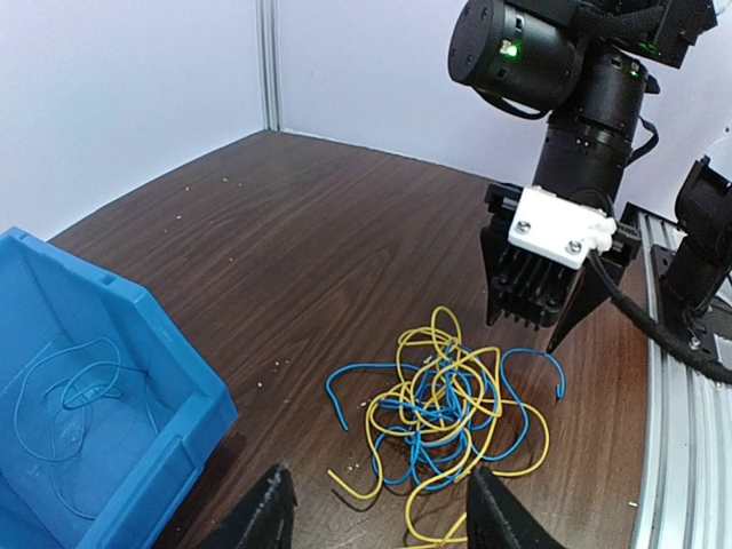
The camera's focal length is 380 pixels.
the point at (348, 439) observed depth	232 millimetres
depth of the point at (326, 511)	194 millimetres
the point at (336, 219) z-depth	442 millimetres
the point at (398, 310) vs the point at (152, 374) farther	the point at (398, 310)
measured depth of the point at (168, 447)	163 millimetres
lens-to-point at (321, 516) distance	192 millimetres
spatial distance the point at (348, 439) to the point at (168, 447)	112 millimetres
